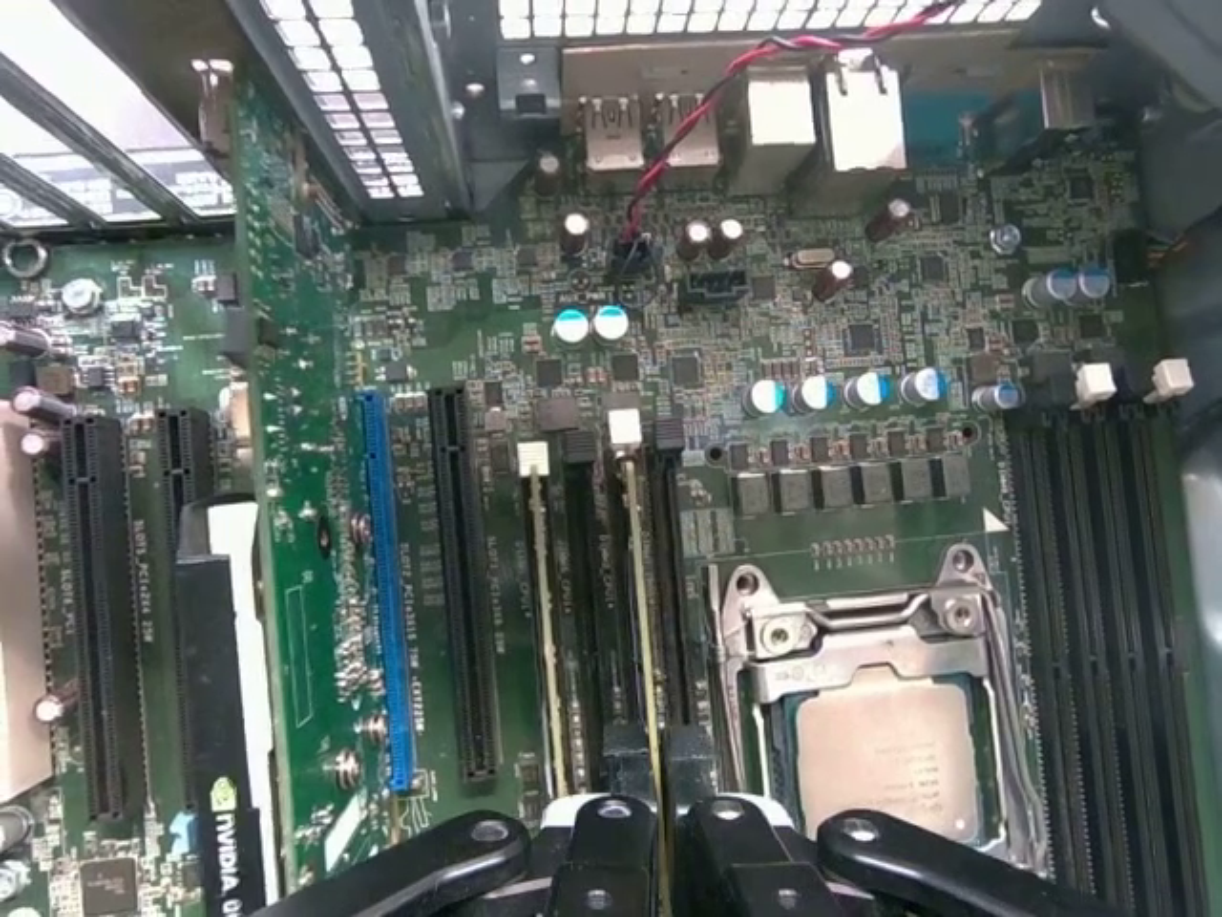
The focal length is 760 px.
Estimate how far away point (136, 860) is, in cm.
17.2
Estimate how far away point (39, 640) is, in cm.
16.7
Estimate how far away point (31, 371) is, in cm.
17.3
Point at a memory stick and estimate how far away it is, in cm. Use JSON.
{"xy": [644, 631], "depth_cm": 17.5}
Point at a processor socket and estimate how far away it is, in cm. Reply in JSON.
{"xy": [883, 715], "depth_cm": 18.2}
